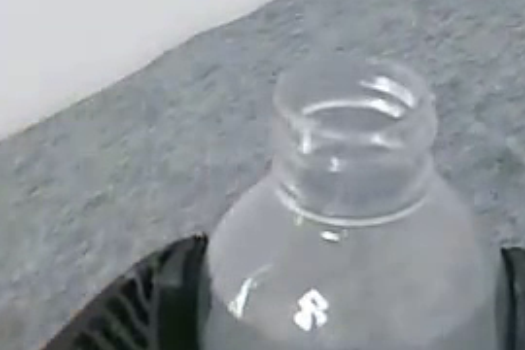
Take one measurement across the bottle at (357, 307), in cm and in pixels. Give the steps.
True size ≈ 3.9 cm
Opposite edges: (207, 307), (496, 307)
Size in the image = 496 - 207 = 289 px
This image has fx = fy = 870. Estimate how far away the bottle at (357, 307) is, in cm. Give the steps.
Distance = focal length · true size / size in the image = 870 · 3.9 / 289 = 11.7 cm
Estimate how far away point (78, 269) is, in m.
0.374
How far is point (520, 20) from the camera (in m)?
0.419
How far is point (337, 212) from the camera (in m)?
0.115
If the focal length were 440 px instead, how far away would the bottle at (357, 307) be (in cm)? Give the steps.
Distance = focal length · true size / size in the image = 440 · 3.9 / 289 = 5.9 cm
